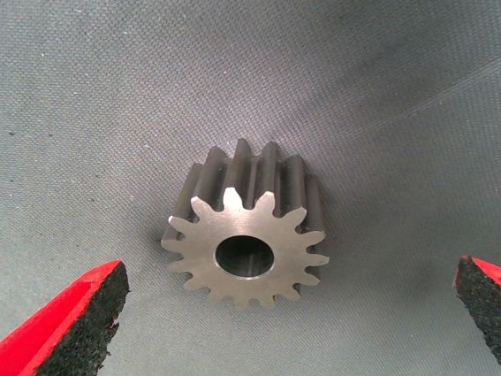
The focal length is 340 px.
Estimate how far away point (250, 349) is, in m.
0.149
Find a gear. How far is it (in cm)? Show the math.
Position in the image: (246, 222)
Edge pixels: (163, 236), (321, 214)
Size in pixels = √((321 − 163)² + (236 − 214)²) = 160 px
Physical size ≈ 3.9 cm
Depth = focal length × physical size ÷ size in pixels = 340 × 3.9 ÷ 160 = 8.3 cm
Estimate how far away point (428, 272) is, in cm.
11.8
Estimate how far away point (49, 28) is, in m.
0.078
